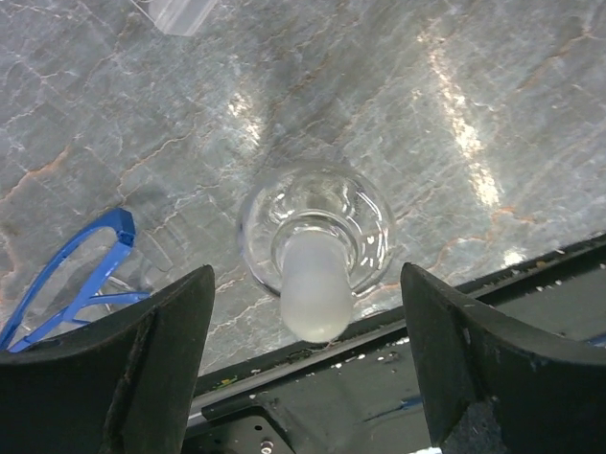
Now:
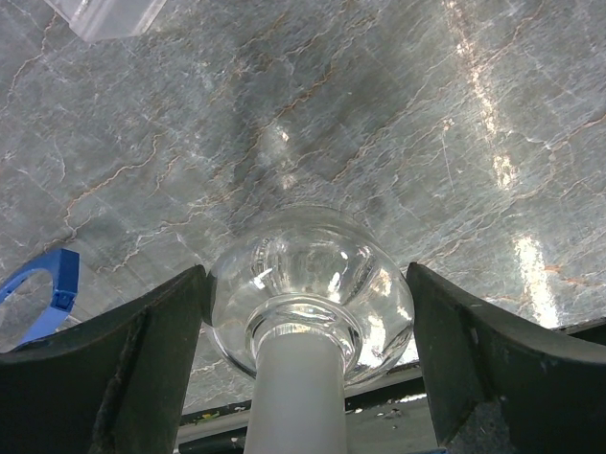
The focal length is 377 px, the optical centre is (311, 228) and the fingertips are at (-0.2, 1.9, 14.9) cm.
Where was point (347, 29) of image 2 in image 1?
[339, 27]
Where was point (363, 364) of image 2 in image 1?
[365, 267]
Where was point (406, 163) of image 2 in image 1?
[387, 126]
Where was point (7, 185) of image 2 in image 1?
[73, 160]
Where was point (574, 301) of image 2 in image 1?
[529, 237]
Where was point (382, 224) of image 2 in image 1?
[372, 178]
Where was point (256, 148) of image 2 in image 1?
[273, 120]
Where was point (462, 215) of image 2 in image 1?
[433, 167]
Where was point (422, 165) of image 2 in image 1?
[399, 127]
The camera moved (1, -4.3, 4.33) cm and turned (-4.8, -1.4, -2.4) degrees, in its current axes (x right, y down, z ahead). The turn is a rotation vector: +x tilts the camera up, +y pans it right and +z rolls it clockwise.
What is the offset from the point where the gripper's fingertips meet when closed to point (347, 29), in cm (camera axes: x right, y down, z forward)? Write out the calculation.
In image 1: (339, 27)
Lens distortion: small
Corrected for the turn = (339, 27) rotated by (4.8, 1.4, 2.4) degrees = (359, -14)
Shift in y = -14 - 29 = -43 px
Pixels from centre = -14 - 228 = -242 px
Depth = (focal length × move down - pixels from centre × move ahead) / shift = (377 × (-4.3) - (-242) × 4.33) / (-43) = (-1621.1 - (-1047.86)) / (-43) = -573.24 / (-43) = 13.3 cm
Right of the camera = (x - centre x) × depth / focal length = (347 - 311) × 13.3 / 377 = 1.3 cm
Down from the camera = (y - centre y) × depth / focal length = (29 - 228) × 13.3 / 377 = -7.0 cm
Offset = (right, down, depth) - fingertips = (1.3, -7.0, 13.3) - (-0.2, 1.9, 14.9) = (1.5, -8.9, -1.6) cm
Between the fingers? no
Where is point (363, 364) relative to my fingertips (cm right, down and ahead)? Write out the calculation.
In image 1: (365, 267)
Lens distortion: small
Corrected for the turn = (365, 267) rotated by (4.8, 1.4, 2.4) degrees = (373, 238)
Shift in y = 238 - 364 = -126 px
Pixels from centre = 238 - 228 = 10 px
Depth = (focal length × move down - pixels from centre × move ahead) / shift = (377 × (-4.3) - 10 × 4.33) / (-126) = (-1621.1 - 43.3) / (-126) = -1664.4 / (-126) = 13.2 cm
Right of the camera = (x - centre x) × depth / focal length = (363 - 311) × 13.2 / 377 = 1.8 cm
Down from the camera = (y - centre y) × depth / focal length = (364 - 228) × 13.2 / 377 = 4.8 cm
Offset = (right, down, depth) - fingertips = (1.8, 4.8, 13.2) - (-0.2, 1.9, 14.9) = (2.0, 2.9, -1.7) cm
Between the fingers? maybe
